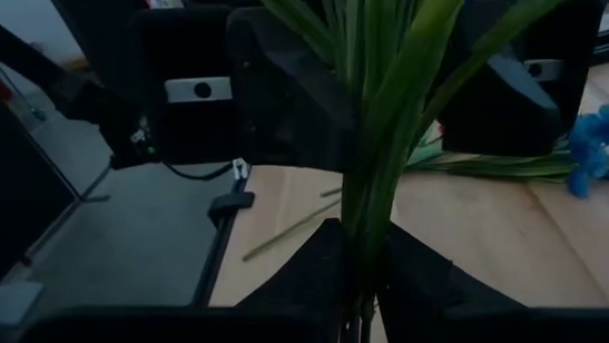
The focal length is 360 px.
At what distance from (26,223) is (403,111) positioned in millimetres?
2476

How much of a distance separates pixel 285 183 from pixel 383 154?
395 mm

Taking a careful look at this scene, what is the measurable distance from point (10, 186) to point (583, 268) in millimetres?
2440

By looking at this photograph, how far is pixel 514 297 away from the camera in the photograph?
10.55 inches

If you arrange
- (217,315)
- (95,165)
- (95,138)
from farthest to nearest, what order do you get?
(95,138)
(95,165)
(217,315)

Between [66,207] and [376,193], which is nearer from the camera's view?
[376,193]

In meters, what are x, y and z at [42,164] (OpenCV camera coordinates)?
(-1.497, -0.041, 2.140)

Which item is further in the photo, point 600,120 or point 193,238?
point 193,238

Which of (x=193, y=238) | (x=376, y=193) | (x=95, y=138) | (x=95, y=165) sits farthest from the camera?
(x=95, y=138)

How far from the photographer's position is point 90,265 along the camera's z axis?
1827 mm

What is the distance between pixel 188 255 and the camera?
1.680m

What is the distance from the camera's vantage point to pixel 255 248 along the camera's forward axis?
0.392m

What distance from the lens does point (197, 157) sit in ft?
0.508

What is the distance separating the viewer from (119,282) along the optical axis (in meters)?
1.670

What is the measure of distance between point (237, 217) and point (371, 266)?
370 millimetres

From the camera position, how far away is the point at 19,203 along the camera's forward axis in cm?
200.0

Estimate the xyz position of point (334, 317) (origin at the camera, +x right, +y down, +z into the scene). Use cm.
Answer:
(0.6, 3.1, 7.5)

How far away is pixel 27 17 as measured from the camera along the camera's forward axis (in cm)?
365.1

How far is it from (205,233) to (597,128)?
5.492ft

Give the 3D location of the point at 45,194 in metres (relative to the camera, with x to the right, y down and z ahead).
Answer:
(-1.484, 0.131, 2.138)

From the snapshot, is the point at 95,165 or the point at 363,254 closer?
the point at 363,254

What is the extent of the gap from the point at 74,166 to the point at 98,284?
148.4 cm

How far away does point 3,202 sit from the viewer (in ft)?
6.305
